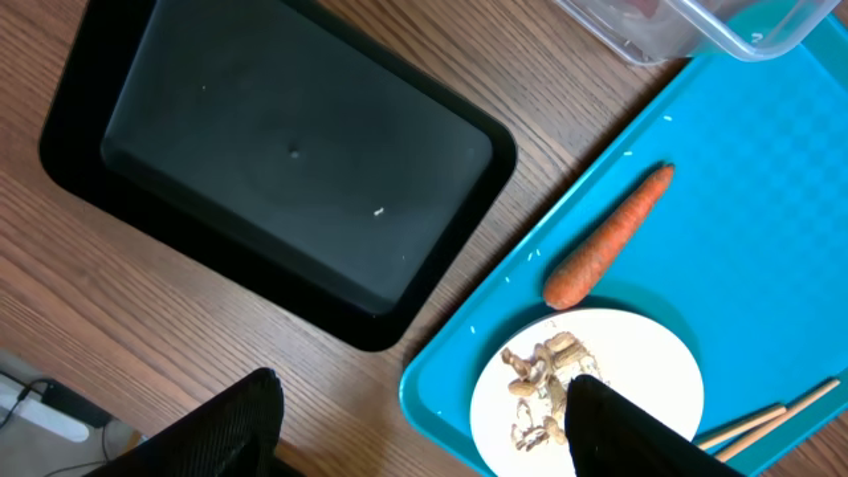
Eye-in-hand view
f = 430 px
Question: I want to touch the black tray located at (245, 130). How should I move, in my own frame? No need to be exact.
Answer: Left by 5 inches, up by 0 inches, forward by 9 inches

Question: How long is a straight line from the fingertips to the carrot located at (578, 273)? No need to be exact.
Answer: ~9 inches

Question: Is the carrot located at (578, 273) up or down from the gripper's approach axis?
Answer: Down

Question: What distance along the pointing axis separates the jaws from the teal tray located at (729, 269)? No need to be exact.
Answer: ~9 inches

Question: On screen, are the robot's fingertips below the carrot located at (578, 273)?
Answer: Yes

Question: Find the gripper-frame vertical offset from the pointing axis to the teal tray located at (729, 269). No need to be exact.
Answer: Down by 4 inches

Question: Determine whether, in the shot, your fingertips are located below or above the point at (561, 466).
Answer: Above

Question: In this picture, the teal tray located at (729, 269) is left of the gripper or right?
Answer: Right

